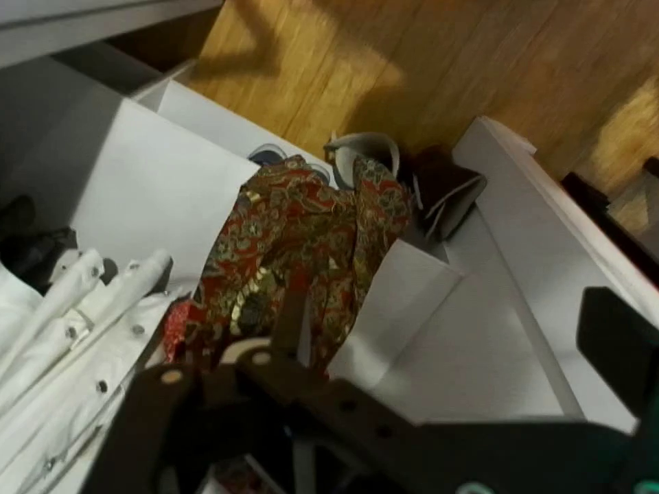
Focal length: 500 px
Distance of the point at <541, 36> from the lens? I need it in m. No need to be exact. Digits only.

1.18

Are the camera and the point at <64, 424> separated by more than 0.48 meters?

yes

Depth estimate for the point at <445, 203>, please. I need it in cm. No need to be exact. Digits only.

108

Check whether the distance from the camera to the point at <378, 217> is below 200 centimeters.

yes

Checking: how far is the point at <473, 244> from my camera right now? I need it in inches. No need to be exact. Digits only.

39

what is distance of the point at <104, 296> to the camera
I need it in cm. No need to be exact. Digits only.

82

